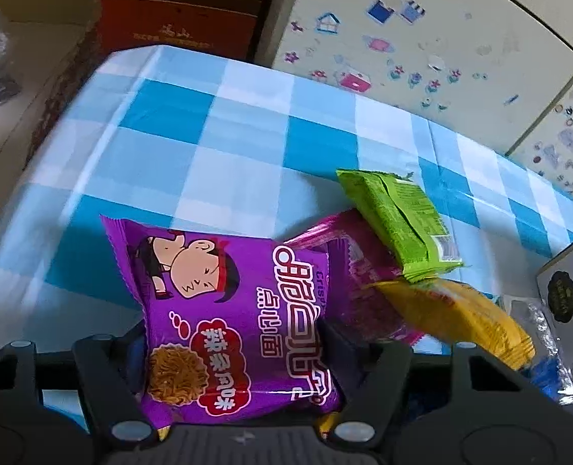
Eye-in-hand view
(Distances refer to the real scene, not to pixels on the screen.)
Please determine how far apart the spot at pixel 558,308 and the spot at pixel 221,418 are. about 264 millimetres
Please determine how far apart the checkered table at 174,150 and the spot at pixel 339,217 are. about 106 millimetres
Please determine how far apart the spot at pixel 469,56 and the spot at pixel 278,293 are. about 262 millimetres
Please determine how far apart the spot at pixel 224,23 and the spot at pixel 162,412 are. about 454 millimetres
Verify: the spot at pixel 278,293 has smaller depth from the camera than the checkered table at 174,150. yes
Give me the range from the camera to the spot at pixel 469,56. about 264 millimetres
